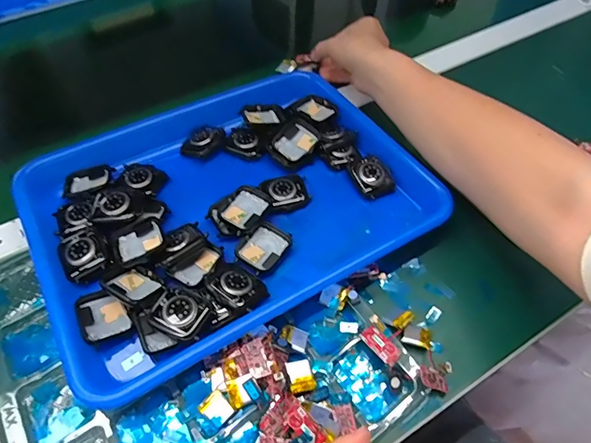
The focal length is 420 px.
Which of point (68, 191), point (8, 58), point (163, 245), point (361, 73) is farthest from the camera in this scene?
point (8, 58)

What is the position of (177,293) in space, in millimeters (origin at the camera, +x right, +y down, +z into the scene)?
(-87, 53, 309)

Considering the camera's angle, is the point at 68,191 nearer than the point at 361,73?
Yes

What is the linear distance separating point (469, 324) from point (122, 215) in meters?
0.32

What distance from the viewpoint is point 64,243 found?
0.34 m

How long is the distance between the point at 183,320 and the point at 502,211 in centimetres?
24.8

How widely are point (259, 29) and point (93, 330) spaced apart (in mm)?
1967

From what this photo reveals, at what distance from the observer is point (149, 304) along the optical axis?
0.31m

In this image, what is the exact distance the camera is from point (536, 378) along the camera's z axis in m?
0.67

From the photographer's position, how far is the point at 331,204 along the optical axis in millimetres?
386

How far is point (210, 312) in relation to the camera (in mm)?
305

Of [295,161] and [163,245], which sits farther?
[295,161]

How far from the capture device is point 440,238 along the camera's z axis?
41.1 cm

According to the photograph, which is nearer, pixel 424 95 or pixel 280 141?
pixel 424 95

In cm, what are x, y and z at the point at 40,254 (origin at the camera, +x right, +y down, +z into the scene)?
(-19.6, 2.5, 31.6)

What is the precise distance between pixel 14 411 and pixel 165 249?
0.15 meters

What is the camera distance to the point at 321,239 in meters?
0.36

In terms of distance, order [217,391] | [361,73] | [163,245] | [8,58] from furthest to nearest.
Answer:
[8,58], [361,73], [163,245], [217,391]

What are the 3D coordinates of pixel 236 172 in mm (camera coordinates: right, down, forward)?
(-57, -47, 405)

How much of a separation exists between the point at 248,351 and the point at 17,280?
21.1cm

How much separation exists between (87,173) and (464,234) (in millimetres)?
361

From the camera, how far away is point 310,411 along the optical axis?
0.938 feet

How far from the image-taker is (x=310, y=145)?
416 mm
